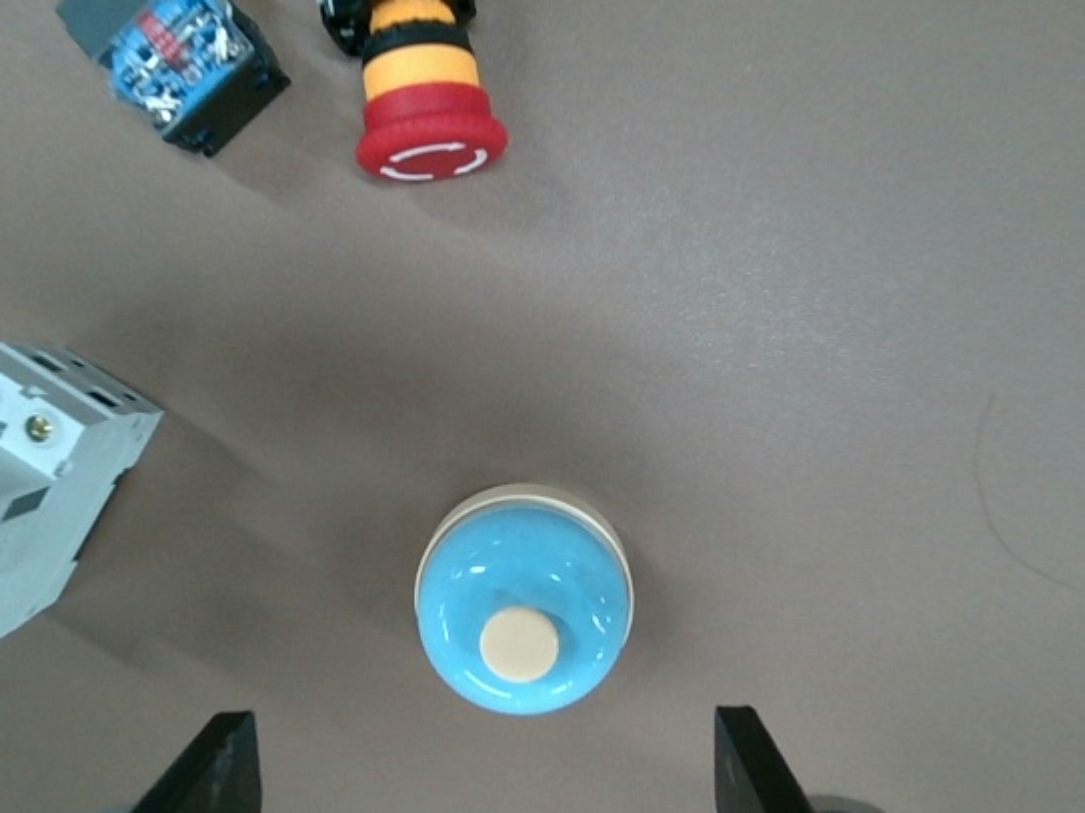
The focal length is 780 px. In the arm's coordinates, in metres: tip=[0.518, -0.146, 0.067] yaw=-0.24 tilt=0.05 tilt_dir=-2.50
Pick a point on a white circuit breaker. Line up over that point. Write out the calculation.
White circuit breaker: pixel (9, 465)
Spot straight below the gripper: (496, 659)
Gap right in the image: about -0.113 m
Gap up in the image: about 0.051 m
Image right, in the arm's axes = (cos(yaw), sin(yaw)) = (cos(-0.24), sin(-0.24)) = (0.971, -0.238)
Image up, in the arm's axes = (-sin(yaw), cos(yaw)) = (0.238, 0.971)
Move = gap right * image right + gap up * image up = -0.113 * (0.971, -0.238) + 0.051 * (0.238, 0.971) = (-0.098, 0.076) m
Target = tip + move = (0.518, -0.146) + (-0.098, 0.076) = (0.420, -0.070) m
Distance to move = sqrt((-0.098)^2 + 0.076^2) = 0.124 m
Lined up before the move (within 0.02 m)? 0.124 >= 0.02, so no
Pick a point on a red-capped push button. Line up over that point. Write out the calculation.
Red-capped push button: pixel (427, 131)
Spot straight below the gripper: (496, 659)
Gap right in the image: about -0.014 m
Gap up in the image: about 0.127 m
Image right, in the arm's axes = (cos(yaw), sin(yaw)) = (cos(-0.24), sin(-0.24)) = (0.971, -0.238)
Image up, in the arm's axes = (-sin(yaw), cos(yaw)) = (0.238, 0.971)
Move = gap right * image right + gap up * image up = -0.014 * (0.971, -0.238) + 0.127 * (0.238, 0.971) = (0.017, 0.127) m
Target = tip + move = (0.518, -0.146) + (0.017, 0.127) = (0.535, -0.019) m
Distance to move = sqrt(0.017^2 + 0.127^2) = 0.128 m
Lined up before the move (within 0.02 m)? 0.128 >= 0.02, so no
